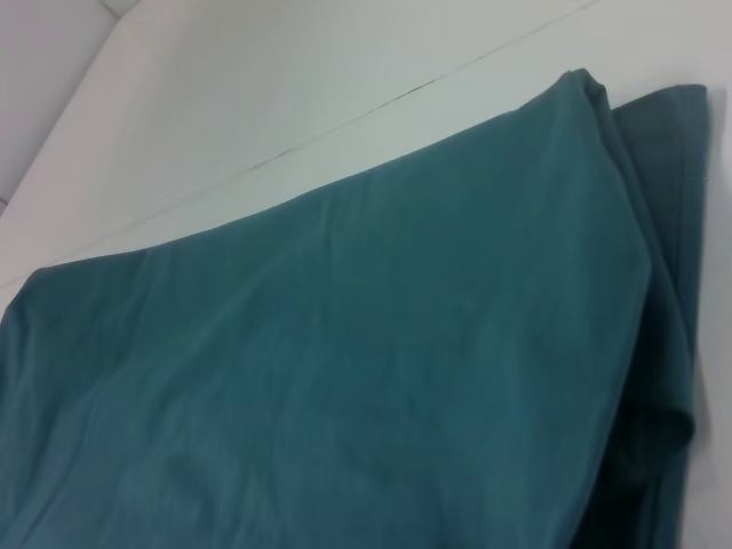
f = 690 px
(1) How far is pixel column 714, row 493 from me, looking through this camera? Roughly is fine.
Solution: approximately 0.21 m
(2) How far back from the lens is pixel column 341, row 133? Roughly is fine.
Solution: approximately 0.50 m
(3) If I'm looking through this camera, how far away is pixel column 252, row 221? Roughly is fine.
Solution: approximately 0.45 m
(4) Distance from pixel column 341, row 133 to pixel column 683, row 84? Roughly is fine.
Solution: approximately 0.25 m
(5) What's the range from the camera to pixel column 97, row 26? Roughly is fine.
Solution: approximately 1.16 m
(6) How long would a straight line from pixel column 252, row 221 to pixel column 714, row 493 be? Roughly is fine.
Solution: approximately 0.31 m
